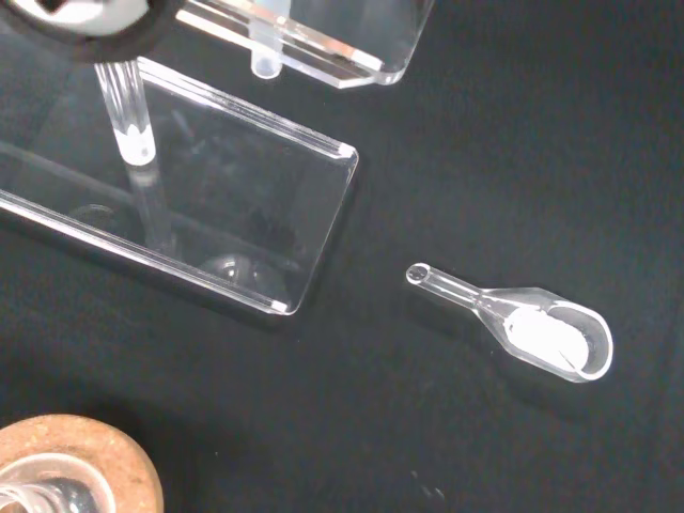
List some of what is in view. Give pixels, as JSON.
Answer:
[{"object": "small clear scoop", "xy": [529, 330]}]

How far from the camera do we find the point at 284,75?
0.347 meters

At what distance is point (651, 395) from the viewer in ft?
1.083

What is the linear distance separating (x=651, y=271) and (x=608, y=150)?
0.072 metres

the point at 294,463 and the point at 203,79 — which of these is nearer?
the point at 294,463

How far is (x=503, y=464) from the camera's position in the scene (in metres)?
0.306

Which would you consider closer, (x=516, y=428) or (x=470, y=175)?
(x=516, y=428)

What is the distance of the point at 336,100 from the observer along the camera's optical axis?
34.8 centimetres

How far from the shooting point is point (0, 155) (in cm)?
30.5

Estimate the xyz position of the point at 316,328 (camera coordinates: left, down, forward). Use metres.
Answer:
(0.013, 0.034, 0.309)

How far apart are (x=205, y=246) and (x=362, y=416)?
10.8 centimetres

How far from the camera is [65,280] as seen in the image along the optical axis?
0.295 metres

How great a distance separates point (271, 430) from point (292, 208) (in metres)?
0.106

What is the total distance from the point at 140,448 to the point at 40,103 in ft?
0.562

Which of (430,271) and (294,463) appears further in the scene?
(430,271)

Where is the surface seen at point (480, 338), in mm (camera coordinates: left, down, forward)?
(-67, 40, 322)

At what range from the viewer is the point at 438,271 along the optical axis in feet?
1.070

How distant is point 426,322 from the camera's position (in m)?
0.320
